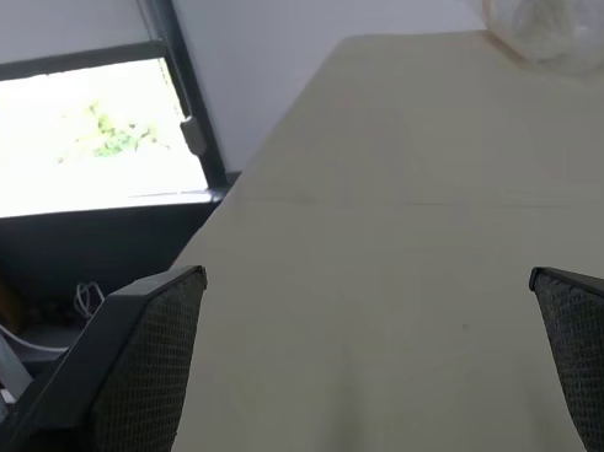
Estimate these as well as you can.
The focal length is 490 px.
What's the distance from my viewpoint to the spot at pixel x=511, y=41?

Approx. 0.505 meters

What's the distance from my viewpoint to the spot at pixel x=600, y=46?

Approx. 0.471 meters

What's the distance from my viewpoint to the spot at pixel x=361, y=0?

Approx. 0.859 meters

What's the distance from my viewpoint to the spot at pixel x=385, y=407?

Approx. 0.194 meters

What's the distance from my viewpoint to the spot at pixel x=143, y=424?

Approx. 0.069 meters

